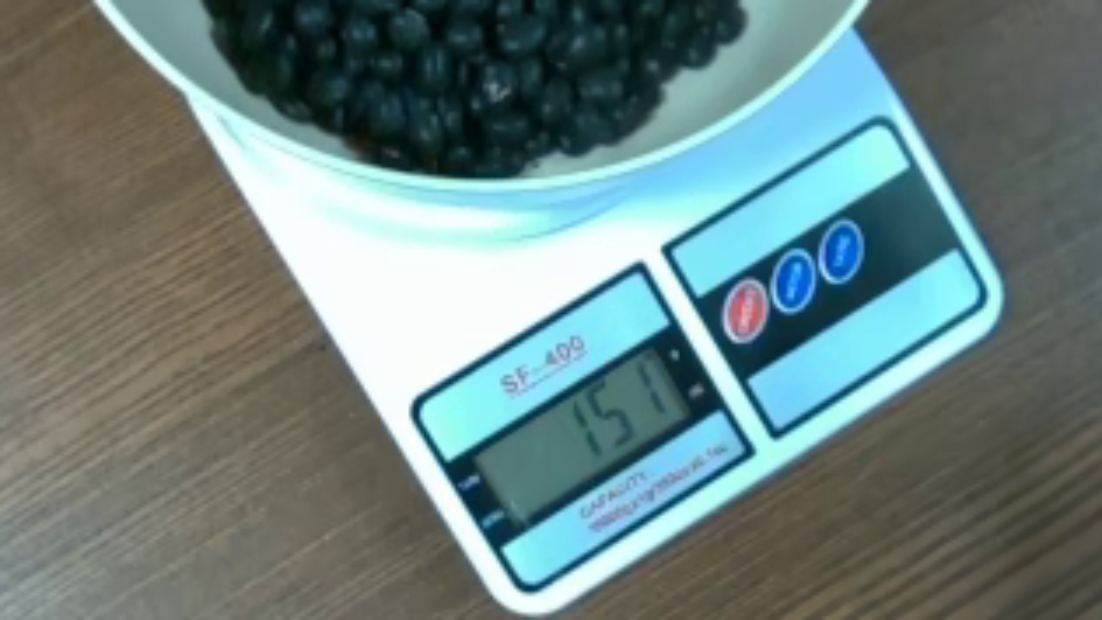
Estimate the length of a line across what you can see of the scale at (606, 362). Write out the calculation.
Actual size ≈ 15.0 cm
Opposite edges: (359, 376), (873, 61)
Size in pixels = √((873 − 359)² + (376 − 61)²) = 603 px
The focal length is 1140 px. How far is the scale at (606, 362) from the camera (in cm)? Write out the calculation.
Depth = focal length × actual size ÷ size in pixels = 1140 × 15.0 ÷ 603 = 28.4 cm
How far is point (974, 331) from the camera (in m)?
0.29
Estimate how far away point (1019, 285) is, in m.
0.31
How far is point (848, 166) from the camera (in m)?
0.28
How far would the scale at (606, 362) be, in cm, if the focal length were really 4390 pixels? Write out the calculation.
Depth = focal length × actual size ÷ size in pixels = 4390 × 15.0 ÷ 603 = 109.2 cm
